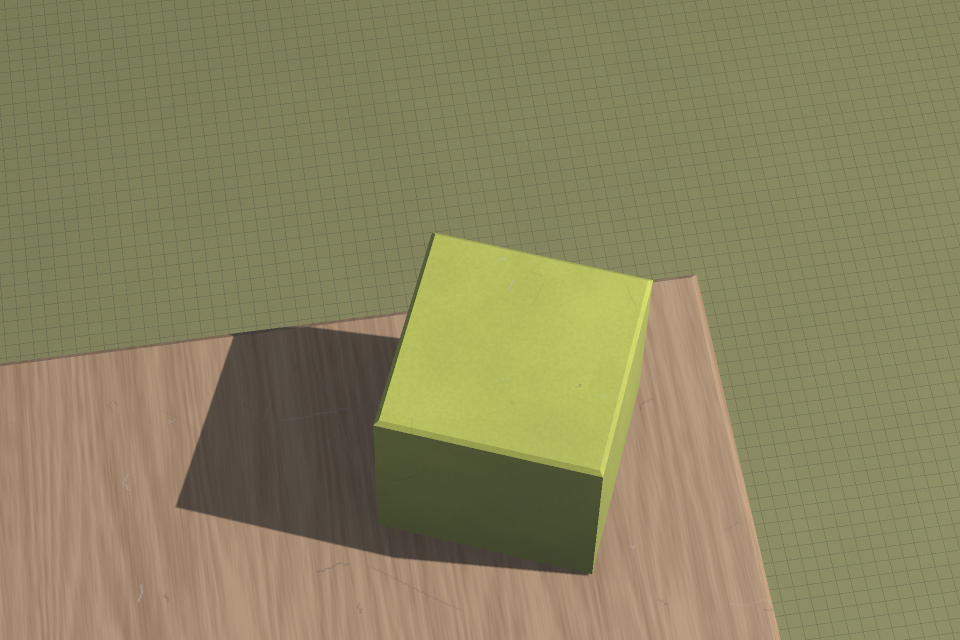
distance camera the block @ (510, 401)
I need it in m. A rough figure will do. Return JSON. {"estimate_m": 0.61}
How far does the camera sit from the surface at (498, 461) (m)? A rough figure will do. Return JSON. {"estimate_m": 0.61}
For this image, determine the depth of the surface at (396, 478). I need it in m. A rough figure will do. Return JSON. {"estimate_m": 0.63}
From the surface at (342, 19), how far is the block @ (510, 401) (m)? A rough figure will do. Return JSON. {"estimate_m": 1.16}
